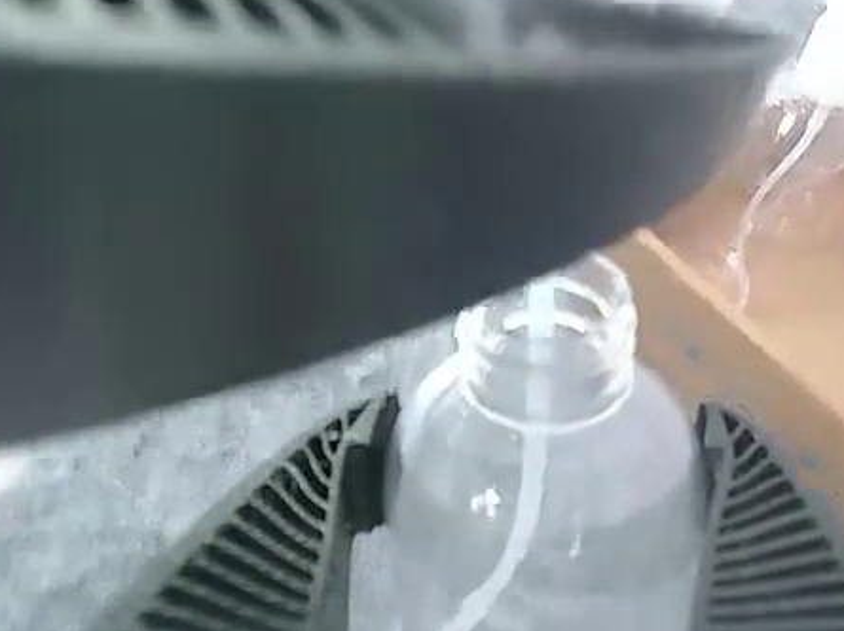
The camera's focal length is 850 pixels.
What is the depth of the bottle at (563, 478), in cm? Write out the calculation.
Real size ≈ 4.0 cm
Endpoints: (387, 478), (698, 478)
Size in pixels = 698 - 387 = 311 px
Depth = focal length × real size / size in pixels = 850 × 4.0 / 311 = 10.9 cm
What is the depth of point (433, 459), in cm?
10.7
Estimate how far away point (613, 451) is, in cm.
10.1
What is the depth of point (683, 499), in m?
0.107
